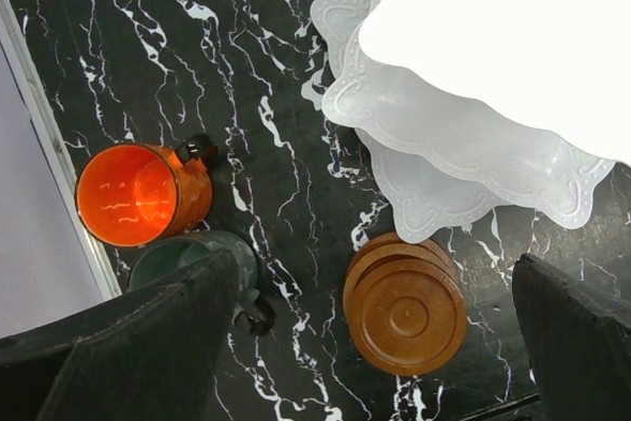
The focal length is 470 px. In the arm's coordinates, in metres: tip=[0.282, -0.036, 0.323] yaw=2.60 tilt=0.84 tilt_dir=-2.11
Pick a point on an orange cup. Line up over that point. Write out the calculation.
Orange cup: pixel (144, 185)
Where the gripper would land: (378, 208)
Offset right in the image: about -0.231 m
Offset up in the image: about 0.022 m
Image right, in the arm's axes = (cos(yaw), sin(yaw)) = (cos(2.60), sin(2.60)) = (-0.857, 0.516)
Image up, in the arm's axes = (-sin(yaw), cos(yaw)) = (-0.516, -0.857)
Move = offset right * image right + offset up * image up = -0.231 * (-0.857, 0.516) + 0.022 * (-0.516, -0.857) = (0.187, -0.138) m
New position = tip + move = (0.282, -0.036) + (0.187, -0.138) = (0.469, -0.174) m
Distance to move = sqrt(0.187^2 + (-0.138)^2) = 0.232 m
Lined up already (within 0.02 m)? 0.232 >= 0.02, so no
